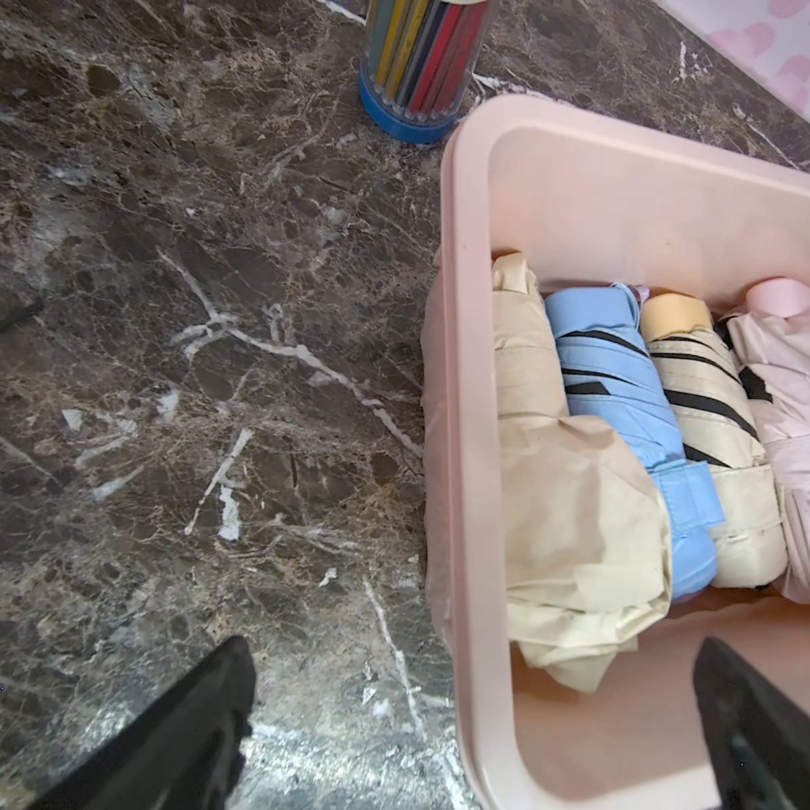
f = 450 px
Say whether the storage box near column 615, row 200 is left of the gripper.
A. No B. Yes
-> A
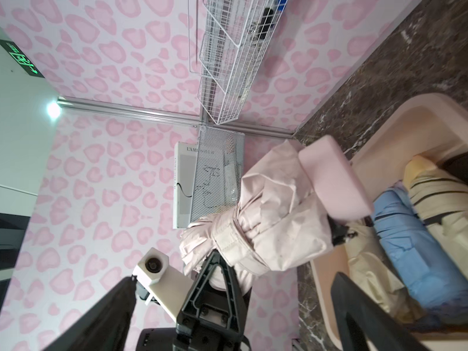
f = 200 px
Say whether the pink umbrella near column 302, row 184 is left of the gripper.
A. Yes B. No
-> B
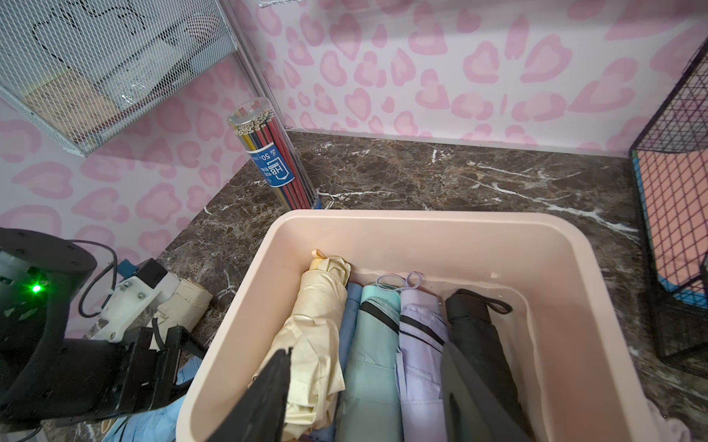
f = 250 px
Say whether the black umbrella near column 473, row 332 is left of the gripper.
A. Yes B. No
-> B
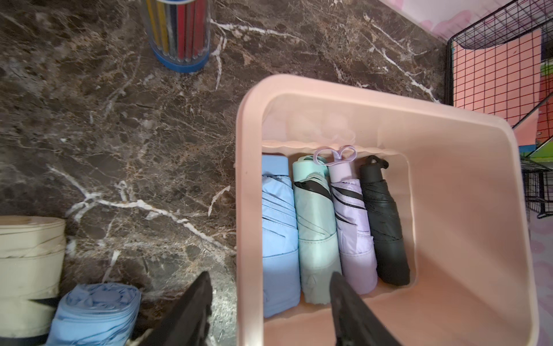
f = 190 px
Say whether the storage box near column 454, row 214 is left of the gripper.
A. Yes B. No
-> B
